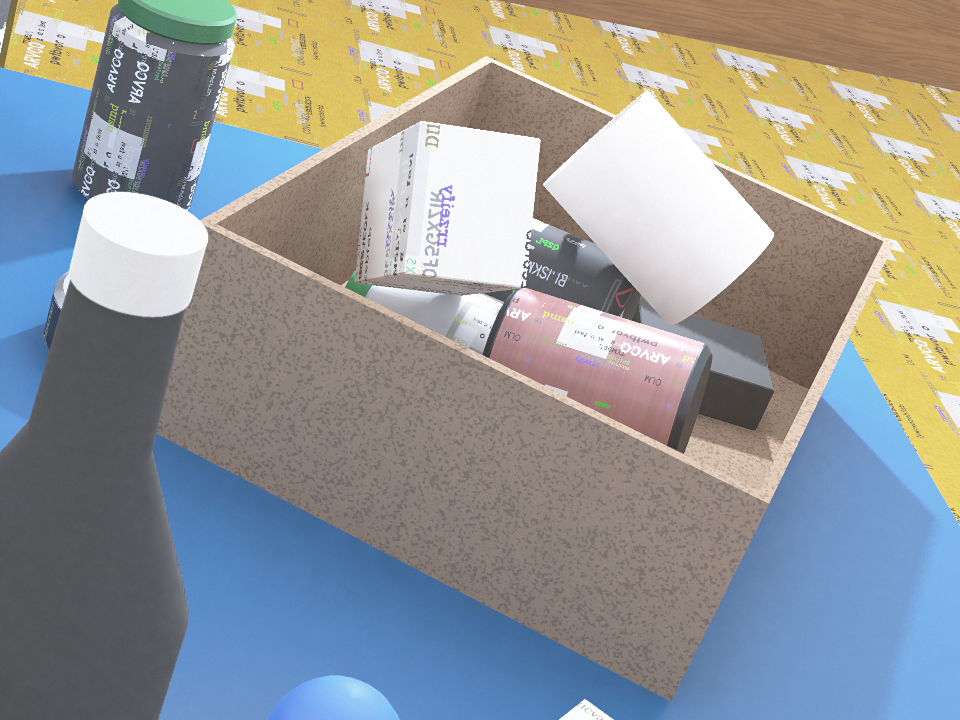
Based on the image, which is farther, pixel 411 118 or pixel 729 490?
pixel 411 118

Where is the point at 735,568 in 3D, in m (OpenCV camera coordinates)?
(0.117, 0.095, 0.792)

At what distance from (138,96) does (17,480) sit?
626 millimetres

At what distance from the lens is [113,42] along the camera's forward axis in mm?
1023

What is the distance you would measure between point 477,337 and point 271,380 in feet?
0.526

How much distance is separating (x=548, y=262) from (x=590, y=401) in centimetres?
16.6

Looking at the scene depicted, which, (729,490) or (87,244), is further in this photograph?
(729,490)

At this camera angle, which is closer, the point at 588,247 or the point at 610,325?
the point at 610,325

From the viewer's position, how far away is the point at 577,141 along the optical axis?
1167mm

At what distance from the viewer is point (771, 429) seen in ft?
3.616

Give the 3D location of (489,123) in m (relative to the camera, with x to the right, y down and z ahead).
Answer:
(0.007, -0.162, 1.185)

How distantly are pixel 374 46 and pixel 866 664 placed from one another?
296.5cm

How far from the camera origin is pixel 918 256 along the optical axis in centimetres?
370.7

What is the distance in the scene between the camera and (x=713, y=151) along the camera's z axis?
3857 mm

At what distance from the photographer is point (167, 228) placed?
415 mm

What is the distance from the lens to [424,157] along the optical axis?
0.854 metres

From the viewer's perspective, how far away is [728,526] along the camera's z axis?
78.5 cm
